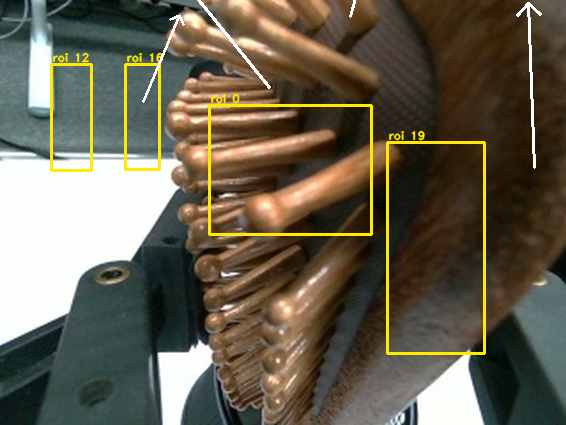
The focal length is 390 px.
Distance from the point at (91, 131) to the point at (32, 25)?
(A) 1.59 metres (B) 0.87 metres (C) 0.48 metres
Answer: C
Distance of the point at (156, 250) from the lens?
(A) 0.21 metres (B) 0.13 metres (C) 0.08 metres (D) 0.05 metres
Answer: C
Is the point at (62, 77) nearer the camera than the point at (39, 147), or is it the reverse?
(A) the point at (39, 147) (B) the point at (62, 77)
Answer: A
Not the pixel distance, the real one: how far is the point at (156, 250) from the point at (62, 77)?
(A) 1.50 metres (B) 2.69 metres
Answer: A
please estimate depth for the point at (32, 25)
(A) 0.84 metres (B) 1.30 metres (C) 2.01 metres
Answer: B
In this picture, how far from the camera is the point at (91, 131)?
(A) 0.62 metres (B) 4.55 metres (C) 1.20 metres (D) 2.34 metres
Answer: C
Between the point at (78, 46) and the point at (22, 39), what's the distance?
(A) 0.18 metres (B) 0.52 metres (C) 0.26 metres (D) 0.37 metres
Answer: A
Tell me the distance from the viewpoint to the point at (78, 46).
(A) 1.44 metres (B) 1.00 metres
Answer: A
